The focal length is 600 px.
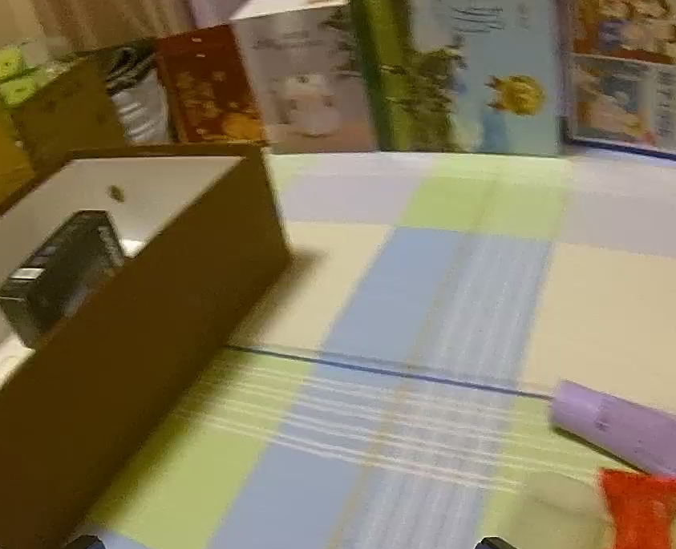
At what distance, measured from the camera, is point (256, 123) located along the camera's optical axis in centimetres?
71.9

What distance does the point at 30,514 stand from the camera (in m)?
0.298

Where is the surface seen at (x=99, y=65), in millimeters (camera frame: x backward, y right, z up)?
(-1400, -593, 565)

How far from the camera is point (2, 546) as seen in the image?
0.910 feet

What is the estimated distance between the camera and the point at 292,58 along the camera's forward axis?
24.81 inches

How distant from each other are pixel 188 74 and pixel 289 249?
0.307m

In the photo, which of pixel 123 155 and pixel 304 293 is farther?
pixel 123 155

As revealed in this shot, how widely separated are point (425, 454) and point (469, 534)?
0.062 meters

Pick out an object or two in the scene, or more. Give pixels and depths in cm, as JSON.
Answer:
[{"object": "black carton", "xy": [63, 275], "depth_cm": 47.0}, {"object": "brown storage box", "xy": [131, 343], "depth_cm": 36.5}, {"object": "red packet", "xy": [637, 523], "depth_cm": 24.9}, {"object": "purple tube", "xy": [641, 439], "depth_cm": 30.0}]

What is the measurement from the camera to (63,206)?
1.862ft

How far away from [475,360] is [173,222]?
22.1cm

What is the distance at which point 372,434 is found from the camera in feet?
1.188

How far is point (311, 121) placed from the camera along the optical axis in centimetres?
67.6

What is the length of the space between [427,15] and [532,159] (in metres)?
0.184

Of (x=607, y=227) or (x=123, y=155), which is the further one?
(x=123, y=155)

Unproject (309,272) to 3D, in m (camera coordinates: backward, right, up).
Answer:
(-0.512, -0.024, 0.002)

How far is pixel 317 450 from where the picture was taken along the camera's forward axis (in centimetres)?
35.9

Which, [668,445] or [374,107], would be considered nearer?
[668,445]
